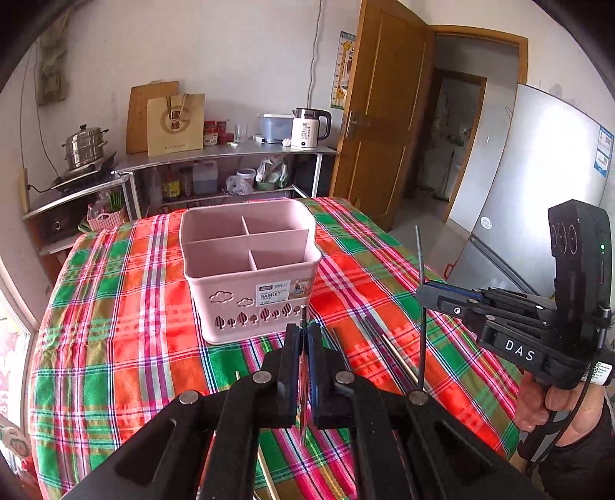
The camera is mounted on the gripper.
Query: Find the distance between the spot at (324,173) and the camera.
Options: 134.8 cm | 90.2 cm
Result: 134.8 cm
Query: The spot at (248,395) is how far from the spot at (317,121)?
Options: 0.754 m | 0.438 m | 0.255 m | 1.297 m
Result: 1.297 m
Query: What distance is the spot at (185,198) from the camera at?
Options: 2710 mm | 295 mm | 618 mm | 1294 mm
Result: 1294 mm
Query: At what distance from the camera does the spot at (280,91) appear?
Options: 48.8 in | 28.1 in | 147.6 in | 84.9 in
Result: 48.8 in
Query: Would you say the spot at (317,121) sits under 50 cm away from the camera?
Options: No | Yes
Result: No
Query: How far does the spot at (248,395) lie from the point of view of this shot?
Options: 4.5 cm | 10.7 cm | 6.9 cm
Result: 6.9 cm
